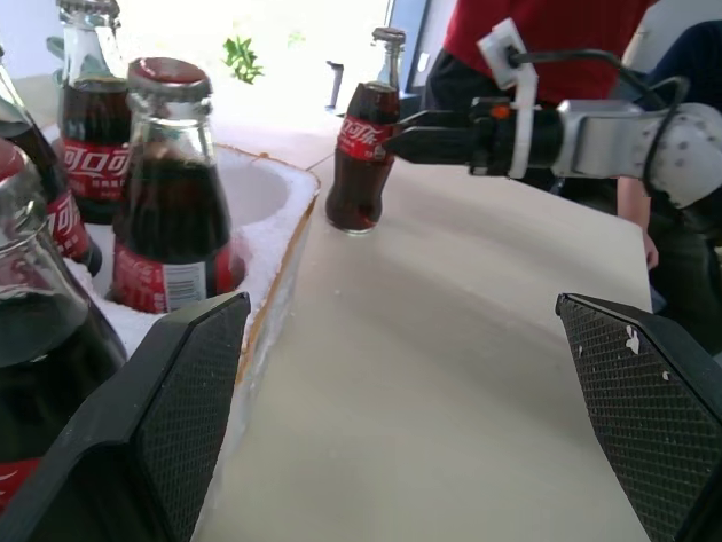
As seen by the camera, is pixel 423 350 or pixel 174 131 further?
pixel 423 350

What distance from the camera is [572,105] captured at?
36.9 centimetres

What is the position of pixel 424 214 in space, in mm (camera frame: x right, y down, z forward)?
(71, -63, 507)

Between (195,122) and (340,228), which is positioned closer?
(195,122)

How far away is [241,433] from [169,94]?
17.7 cm

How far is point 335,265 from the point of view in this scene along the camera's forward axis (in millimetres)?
399

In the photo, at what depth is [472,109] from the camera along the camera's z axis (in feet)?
1.24

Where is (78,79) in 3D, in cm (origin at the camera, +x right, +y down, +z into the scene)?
(-15.1, -10.3, 24.0)

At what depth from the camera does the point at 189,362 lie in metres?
0.07

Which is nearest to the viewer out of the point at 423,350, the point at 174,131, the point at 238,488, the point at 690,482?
the point at 690,482

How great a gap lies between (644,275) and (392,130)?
0.33 metres

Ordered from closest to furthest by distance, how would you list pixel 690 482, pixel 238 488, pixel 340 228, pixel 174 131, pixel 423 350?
pixel 690 482 → pixel 174 131 → pixel 238 488 → pixel 423 350 → pixel 340 228

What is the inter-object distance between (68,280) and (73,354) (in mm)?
20

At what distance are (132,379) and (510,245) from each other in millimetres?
470

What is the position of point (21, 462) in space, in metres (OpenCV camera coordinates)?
(-0.090, 0.051, 0.119)

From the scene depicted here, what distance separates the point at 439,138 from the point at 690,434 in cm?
33.1

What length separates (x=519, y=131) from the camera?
35.3cm

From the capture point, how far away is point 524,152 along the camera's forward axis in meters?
0.36

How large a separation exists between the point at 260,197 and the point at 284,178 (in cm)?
2.2

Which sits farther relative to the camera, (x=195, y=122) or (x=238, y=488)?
(x=238, y=488)

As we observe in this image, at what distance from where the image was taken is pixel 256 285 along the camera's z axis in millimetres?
208

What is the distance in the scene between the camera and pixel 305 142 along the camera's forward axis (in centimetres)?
60.4

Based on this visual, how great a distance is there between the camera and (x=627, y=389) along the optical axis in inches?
3.02
